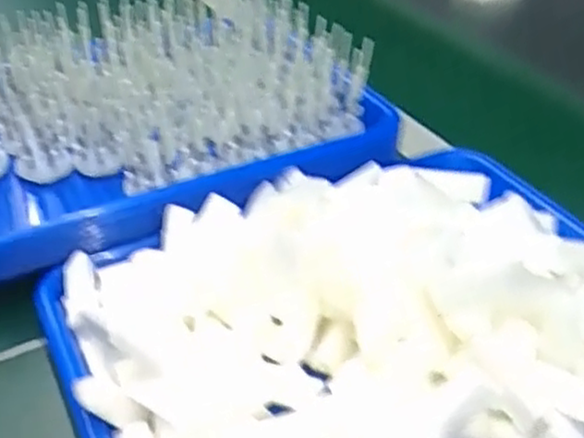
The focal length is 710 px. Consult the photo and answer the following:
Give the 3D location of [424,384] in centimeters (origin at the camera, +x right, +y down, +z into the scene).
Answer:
(6.2, 7.8, 33.4)

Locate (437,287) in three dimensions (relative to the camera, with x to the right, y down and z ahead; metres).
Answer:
(0.071, 0.034, 0.351)

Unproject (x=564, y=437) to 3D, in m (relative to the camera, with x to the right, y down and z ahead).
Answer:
(0.118, 0.095, 0.315)

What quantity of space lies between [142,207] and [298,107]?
16.2 cm

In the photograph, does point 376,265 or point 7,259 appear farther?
point 7,259

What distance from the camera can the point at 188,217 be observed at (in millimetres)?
421

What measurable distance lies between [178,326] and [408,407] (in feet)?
0.423

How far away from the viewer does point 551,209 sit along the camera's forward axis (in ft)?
1.526

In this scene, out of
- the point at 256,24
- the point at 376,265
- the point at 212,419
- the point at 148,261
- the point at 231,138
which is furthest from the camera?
the point at 256,24

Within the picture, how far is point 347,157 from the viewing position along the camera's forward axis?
0.496 metres

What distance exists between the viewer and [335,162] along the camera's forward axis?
0.491 meters

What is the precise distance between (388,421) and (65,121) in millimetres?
336

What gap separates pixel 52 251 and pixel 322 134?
208mm

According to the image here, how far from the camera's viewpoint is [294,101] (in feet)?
1.773

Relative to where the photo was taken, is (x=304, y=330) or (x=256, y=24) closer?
(x=304, y=330)

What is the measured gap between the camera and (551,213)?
0.461 meters

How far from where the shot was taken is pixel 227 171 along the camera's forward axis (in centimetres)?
47.3

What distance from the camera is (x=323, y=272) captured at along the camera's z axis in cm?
38.2

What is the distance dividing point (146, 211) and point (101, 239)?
0.035 metres

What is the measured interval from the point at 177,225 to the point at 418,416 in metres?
0.178

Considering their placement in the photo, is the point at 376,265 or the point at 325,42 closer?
the point at 376,265

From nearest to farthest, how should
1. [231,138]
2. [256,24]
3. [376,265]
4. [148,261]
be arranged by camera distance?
1. [376,265]
2. [148,261]
3. [231,138]
4. [256,24]

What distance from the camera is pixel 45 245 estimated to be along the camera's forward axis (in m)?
0.425
